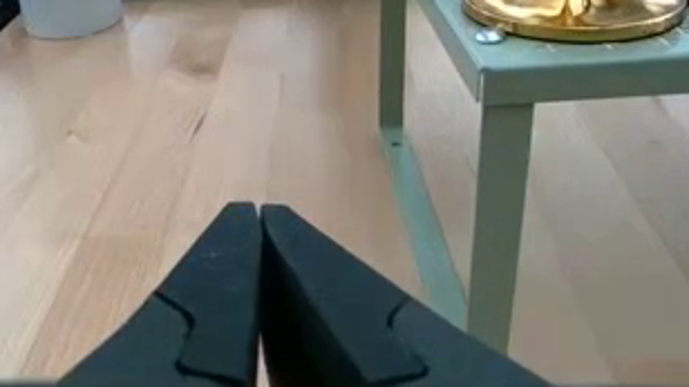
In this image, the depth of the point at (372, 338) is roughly 0.070 m.
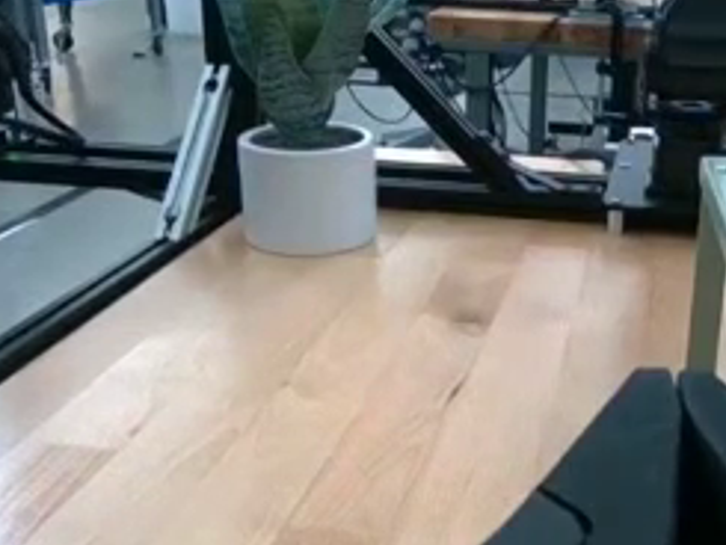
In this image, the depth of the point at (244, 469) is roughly 0.453 m.
